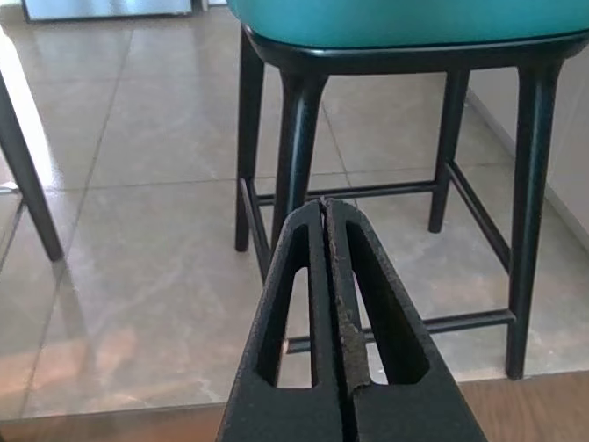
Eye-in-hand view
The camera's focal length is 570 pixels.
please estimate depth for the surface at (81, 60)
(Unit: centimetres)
189.8 cm
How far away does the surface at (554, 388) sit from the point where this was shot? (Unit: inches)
35.2 in
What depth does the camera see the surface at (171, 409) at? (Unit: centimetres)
85.3 cm
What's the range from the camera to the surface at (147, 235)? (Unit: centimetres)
117.8 cm
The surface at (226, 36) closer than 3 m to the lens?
yes
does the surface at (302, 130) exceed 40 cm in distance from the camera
yes
